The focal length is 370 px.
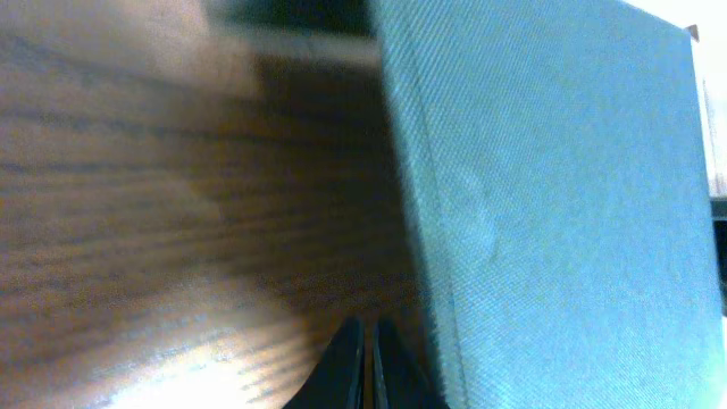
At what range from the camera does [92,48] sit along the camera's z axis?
0.100 metres

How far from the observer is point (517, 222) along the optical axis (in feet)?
0.272

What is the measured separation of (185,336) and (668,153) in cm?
18.6

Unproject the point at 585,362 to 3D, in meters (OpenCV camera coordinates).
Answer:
(0.057, 0.041, 0.096)

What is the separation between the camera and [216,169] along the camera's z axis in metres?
0.119

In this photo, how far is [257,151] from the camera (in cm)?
12.8

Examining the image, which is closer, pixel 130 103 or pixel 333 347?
pixel 333 347

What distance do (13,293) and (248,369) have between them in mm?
65

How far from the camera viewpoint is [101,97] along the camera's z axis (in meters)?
0.101

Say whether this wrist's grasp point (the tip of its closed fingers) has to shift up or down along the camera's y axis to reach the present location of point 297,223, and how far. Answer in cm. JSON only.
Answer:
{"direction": "up", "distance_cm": 2.7}

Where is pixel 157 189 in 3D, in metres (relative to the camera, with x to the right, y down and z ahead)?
(-0.062, -0.005, 0.108)

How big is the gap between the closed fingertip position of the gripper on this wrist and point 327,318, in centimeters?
4.9

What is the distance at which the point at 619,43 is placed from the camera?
0.124 m

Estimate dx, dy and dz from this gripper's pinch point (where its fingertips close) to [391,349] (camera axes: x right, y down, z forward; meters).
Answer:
(0.006, -0.005, -0.023)

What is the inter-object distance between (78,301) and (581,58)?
6.04 inches

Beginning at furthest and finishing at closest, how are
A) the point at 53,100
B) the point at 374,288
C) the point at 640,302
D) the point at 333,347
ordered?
1. the point at 374,288
2. the point at 640,302
3. the point at 53,100
4. the point at 333,347

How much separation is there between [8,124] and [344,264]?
10.7cm

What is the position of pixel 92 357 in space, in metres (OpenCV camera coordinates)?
(-0.072, 0.040, 0.095)

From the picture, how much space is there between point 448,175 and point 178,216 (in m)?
0.084

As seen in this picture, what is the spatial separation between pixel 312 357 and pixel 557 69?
0.123 meters

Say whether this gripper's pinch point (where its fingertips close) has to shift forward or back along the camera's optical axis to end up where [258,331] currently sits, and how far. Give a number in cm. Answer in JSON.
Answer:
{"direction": "forward", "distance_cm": 2.9}

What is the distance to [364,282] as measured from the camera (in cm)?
15.4

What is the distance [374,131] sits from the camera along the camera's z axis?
6.43 inches

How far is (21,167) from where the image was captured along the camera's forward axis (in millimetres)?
90

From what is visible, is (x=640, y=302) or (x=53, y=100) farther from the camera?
(x=640, y=302)

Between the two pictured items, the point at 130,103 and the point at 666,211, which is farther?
the point at 666,211

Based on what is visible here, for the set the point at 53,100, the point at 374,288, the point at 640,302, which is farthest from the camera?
the point at 374,288
